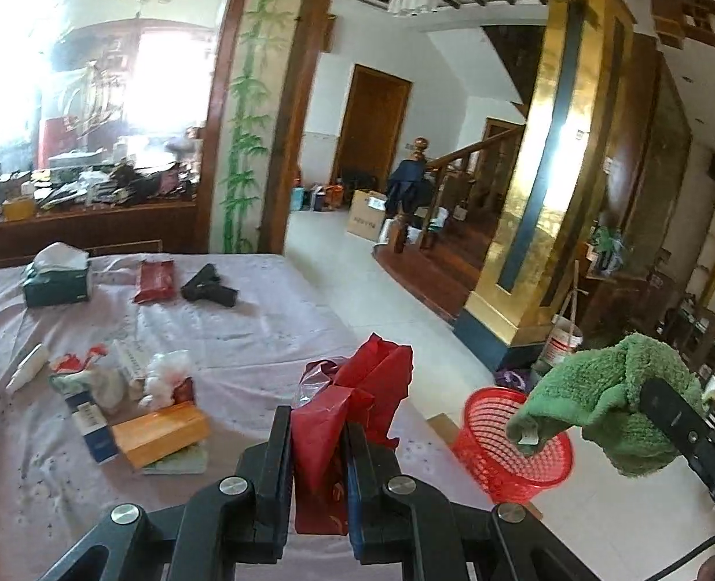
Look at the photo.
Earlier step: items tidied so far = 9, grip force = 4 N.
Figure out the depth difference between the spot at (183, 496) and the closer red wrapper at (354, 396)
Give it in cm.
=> About 18 centimeters.
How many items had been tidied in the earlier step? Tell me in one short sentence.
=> 9 items had been tidied.
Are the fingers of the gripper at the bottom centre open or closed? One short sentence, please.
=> The gripper is partly open, with its fingers apart around the item between them.
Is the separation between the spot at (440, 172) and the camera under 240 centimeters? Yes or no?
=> no
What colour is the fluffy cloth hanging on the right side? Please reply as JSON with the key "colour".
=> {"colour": "green"}
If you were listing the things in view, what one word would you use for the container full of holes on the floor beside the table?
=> Basket
